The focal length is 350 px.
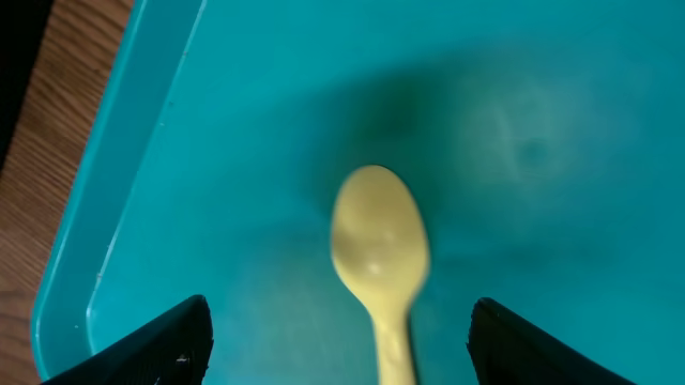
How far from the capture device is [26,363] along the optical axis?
0.617ft

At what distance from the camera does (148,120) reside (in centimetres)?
14.6

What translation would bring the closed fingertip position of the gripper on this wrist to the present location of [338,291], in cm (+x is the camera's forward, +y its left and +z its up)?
(4.4, 0.0, -0.5)

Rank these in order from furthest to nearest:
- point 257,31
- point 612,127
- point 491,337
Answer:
point 257,31 → point 612,127 → point 491,337

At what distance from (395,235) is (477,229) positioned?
0.030 meters

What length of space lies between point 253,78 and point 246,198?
1.87 inches

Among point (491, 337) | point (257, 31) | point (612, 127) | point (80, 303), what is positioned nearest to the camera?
point (491, 337)

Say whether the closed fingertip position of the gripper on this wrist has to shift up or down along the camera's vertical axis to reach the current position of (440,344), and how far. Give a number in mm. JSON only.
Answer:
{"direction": "down", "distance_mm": 24}

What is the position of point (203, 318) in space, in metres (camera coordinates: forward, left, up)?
(0.094, 0.037, -0.035)

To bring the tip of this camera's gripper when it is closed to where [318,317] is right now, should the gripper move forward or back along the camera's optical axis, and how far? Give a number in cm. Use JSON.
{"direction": "forward", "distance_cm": 4.7}

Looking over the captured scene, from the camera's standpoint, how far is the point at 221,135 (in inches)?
5.57

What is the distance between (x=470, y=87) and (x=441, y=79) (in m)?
0.010

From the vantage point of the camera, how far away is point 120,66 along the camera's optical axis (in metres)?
0.133

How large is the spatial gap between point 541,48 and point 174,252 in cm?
16.2

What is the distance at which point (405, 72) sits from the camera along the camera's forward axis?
12.2 centimetres

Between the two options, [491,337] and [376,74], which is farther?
[376,74]

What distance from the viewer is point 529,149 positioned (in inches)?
4.58

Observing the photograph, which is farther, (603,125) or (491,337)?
(603,125)

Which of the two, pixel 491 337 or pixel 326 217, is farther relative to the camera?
pixel 326 217

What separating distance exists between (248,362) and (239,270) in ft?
0.138

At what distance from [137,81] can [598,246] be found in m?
0.181

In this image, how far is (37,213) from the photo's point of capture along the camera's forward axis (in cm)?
17.4

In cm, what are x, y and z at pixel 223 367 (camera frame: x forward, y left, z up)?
(15.6, 5.2, -8.0)

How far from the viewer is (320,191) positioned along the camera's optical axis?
0.135 m

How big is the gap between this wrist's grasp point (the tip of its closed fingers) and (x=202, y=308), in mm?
37

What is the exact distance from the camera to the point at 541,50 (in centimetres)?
11.2

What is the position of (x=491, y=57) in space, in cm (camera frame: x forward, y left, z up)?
(11.5, -5.1, 4.4)
